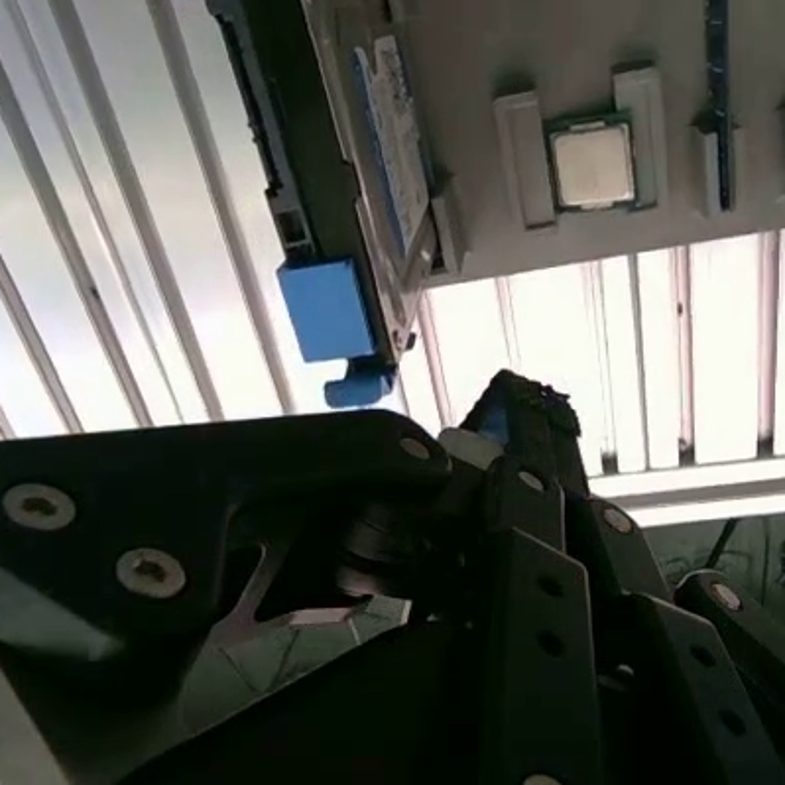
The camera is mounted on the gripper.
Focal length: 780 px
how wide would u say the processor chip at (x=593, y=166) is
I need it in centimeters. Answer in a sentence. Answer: The estimated width of the processor chip at (x=593, y=166) is 3.1 cm.
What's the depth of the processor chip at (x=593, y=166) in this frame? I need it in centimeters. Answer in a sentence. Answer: From the lens, the processor chip at (x=593, y=166) is about 31.8 cm away.
